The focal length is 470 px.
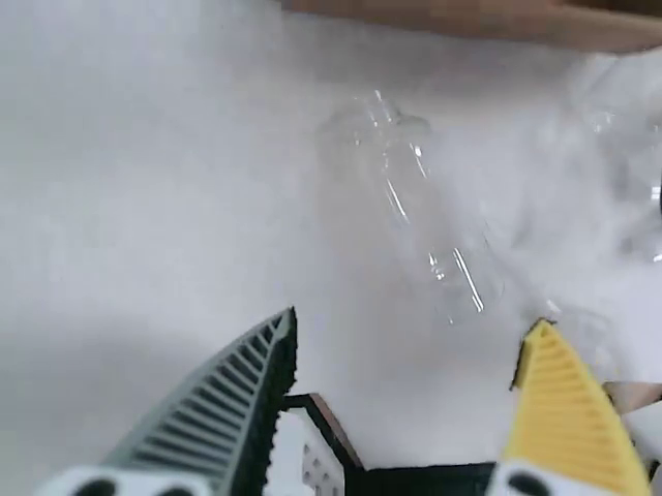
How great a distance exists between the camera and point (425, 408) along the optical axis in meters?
0.26

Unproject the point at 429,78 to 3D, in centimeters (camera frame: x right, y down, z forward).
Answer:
(4.7, -8.2, 22.4)

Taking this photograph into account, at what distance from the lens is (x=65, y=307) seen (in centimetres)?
23.7

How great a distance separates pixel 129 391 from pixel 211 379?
17.9 cm

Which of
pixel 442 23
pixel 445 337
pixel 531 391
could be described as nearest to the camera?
pixel 531 391

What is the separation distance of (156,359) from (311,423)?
0.297 ft

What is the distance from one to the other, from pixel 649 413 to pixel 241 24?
0.985 ft

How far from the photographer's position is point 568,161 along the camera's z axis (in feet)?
0.78

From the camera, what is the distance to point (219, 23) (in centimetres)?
21.3

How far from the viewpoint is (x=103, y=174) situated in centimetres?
22.4

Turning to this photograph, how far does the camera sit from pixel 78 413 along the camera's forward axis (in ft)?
0.82

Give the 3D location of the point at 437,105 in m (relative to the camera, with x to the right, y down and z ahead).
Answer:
(0.051, -0.069, 0.227)

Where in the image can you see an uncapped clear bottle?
[424,217]

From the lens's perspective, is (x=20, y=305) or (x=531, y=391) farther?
(x=20, y=305)

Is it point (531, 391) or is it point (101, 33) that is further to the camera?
point (101, 33)

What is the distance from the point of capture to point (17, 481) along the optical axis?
25.8 centimetres

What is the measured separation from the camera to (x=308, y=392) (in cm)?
25.6

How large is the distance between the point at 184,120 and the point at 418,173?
115mm
